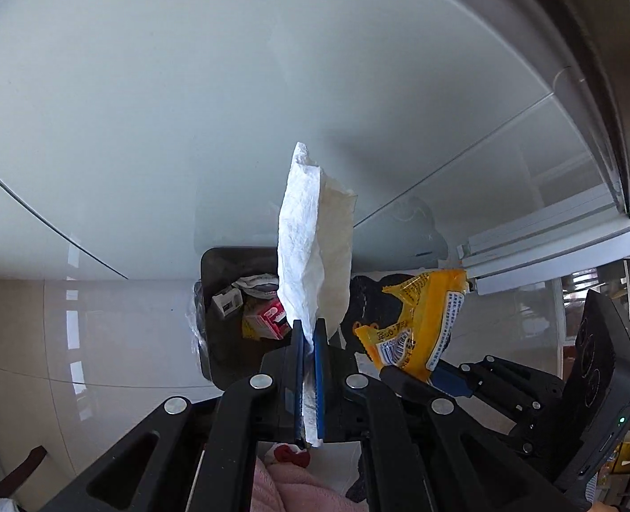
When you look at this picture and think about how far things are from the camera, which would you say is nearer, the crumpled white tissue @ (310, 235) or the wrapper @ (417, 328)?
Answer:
The crumpled white tissue, it seems.
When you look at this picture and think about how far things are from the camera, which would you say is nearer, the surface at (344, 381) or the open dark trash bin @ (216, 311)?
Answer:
The surface at (344, 381), it seems.
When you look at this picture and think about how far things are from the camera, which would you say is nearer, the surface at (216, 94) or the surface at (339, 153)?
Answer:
The surface at (216, 94), it seems.
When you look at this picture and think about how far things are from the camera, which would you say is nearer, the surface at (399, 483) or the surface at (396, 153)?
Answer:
The surface at (399, 483), it seems.
